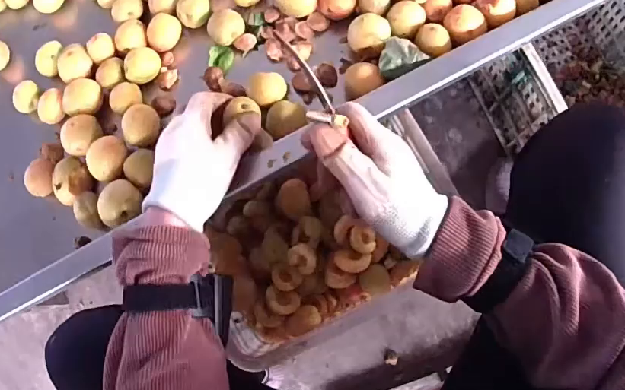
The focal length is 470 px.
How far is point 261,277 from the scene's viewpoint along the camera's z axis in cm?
63.6

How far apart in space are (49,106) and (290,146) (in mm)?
304

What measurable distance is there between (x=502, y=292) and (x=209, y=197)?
9.64 inches

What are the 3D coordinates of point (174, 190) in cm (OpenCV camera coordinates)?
(-10.9, -0.2, 36.0)

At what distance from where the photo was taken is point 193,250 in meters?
0.357

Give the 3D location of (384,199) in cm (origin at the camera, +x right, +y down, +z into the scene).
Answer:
(5.1, 0.4, 32.8)

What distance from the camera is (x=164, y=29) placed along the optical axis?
501 mm

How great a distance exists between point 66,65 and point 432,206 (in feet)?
1.457

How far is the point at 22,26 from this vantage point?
0.566 metres

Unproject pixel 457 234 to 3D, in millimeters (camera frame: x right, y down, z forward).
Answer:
(106, 30, 331)

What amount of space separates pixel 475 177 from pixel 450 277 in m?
0.610

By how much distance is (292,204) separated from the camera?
0.656 m

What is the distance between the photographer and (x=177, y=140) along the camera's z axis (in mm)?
373

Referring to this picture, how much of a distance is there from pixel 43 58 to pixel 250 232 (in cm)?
38.0

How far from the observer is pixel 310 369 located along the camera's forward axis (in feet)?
2.706

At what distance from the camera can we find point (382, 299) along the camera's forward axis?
852mm

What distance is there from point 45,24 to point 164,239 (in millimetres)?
441

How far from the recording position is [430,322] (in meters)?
0.842
